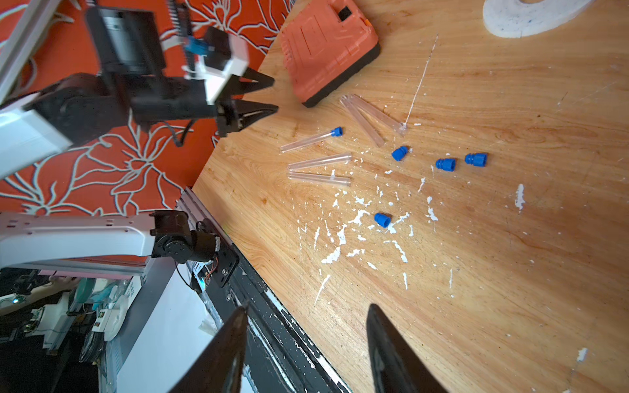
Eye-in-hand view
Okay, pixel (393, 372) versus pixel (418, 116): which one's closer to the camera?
Pixel (393, 372).
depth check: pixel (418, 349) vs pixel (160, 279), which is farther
Pixel (160, 279).
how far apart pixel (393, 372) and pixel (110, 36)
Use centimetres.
39.0 centimetres.
